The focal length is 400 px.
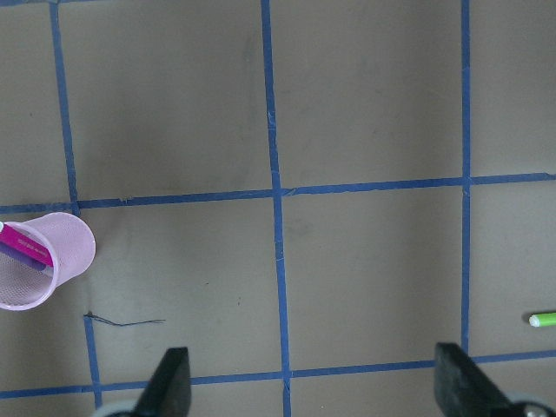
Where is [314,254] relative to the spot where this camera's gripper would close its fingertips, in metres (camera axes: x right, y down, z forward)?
(0.032, 0.000, 0.348)

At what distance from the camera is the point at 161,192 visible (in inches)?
19.37

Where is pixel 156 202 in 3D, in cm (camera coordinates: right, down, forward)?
(-15.0, -0.7, 49.4)

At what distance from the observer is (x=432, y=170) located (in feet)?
1.640

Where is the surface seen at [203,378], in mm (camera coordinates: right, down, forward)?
(-99, 220, 523)

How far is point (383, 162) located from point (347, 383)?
0.291 metres

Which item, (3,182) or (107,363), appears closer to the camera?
(3,182)

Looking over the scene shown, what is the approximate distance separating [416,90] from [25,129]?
1.539 ft

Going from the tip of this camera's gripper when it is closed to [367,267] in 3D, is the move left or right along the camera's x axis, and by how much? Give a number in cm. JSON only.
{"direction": "right", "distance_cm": 10.0}

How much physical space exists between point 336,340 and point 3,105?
49.7 cm

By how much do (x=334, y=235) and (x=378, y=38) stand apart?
9.52 inches

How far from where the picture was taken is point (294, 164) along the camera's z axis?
0.493 m

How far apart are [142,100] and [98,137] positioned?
0.228 feet

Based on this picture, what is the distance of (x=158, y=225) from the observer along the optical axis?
0.497 metres

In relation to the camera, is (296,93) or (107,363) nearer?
(296,93)

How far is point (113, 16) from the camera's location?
1.526ft

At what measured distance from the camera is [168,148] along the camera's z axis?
0.486m

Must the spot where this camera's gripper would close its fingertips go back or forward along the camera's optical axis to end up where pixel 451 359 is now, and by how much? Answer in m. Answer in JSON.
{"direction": "back", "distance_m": 0.028}

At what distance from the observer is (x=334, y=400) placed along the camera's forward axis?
533 millimetres

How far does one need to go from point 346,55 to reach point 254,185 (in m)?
0.190

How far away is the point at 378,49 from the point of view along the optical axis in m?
0.480

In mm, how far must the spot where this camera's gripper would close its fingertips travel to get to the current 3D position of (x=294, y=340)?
378

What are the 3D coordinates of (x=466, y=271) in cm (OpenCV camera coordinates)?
(23.9, 8.1, 51.8)

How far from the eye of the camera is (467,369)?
0.404 feet
